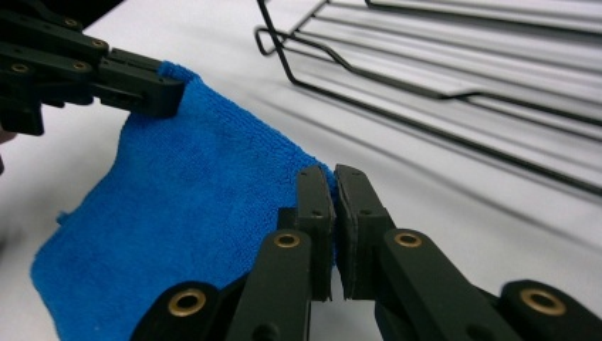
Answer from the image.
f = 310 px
Pick the farther one: the surface at (561,118) or the surface at (507,54). -> The surface at (507,54)
Work out how far the cloth located at (192,206) is from the surface at (359,247). Roughly is fine. -> 0.12m
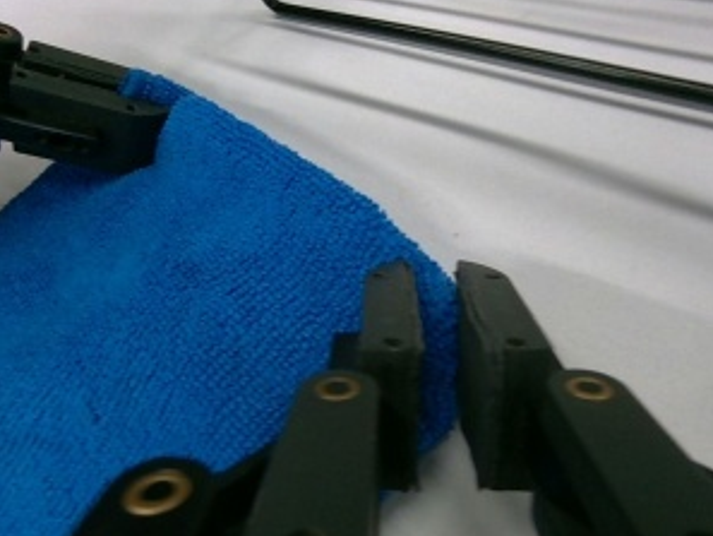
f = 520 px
Work out how far the cloth located at (121,318) is from the surface at (536,135). Roughly is fine. -> 0.11m
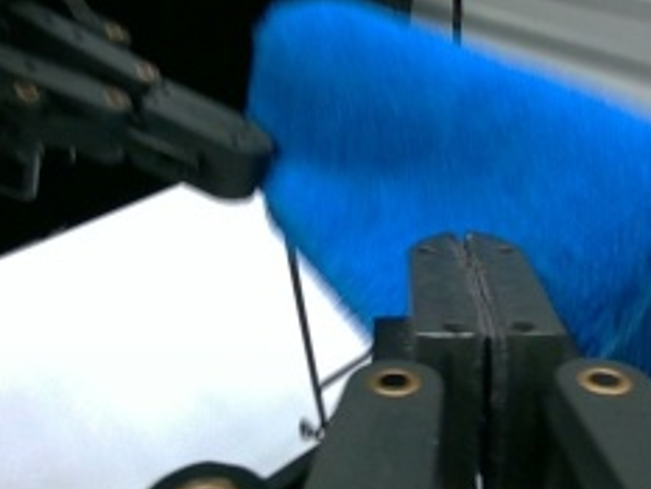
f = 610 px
Work out how far the surface at (364,177) is from the blue towel located at (487,183). Roughly is fine. -> 0.04m
